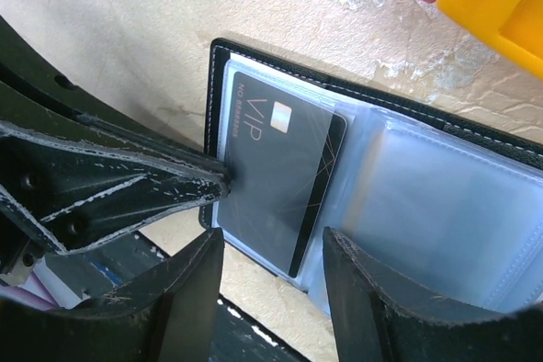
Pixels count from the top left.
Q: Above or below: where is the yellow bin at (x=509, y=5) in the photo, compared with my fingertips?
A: In the photo, the yellow bin at (x=509, y=5) is above the fingertips.
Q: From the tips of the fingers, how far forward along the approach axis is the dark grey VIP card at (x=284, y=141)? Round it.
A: That'd be 0.03 meters.
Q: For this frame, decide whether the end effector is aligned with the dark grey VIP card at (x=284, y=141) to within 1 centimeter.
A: no
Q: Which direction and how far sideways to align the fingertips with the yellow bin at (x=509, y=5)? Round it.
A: That's 0.05 meters to the right.
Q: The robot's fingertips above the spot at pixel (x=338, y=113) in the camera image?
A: No.
